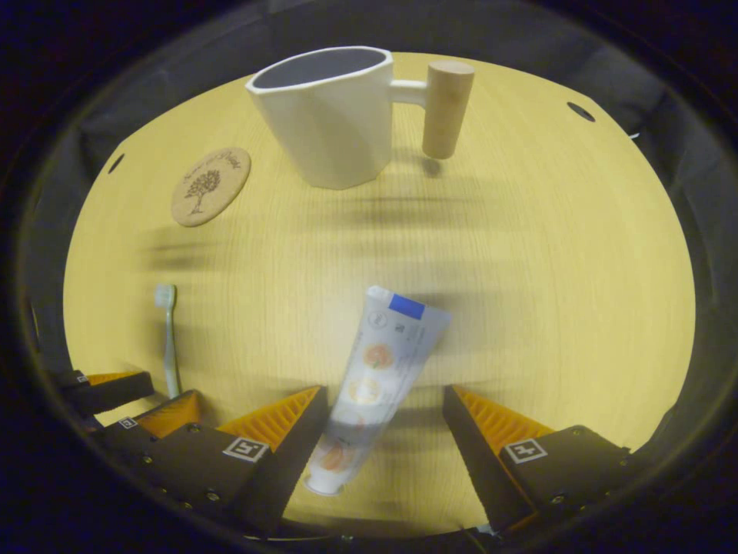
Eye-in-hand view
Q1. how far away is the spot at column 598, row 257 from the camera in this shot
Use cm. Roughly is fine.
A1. 14 centimeters, roughly.

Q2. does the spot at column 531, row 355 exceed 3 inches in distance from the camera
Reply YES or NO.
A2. YES.

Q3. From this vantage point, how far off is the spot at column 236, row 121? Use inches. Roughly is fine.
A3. 8 inches, roughly.

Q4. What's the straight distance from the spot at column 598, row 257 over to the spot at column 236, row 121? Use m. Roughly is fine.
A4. 0.40 meters

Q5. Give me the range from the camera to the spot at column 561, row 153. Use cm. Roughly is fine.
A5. Around 17 centimeters.

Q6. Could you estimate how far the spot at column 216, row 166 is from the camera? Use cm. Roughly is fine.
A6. That's 18 centimeters.

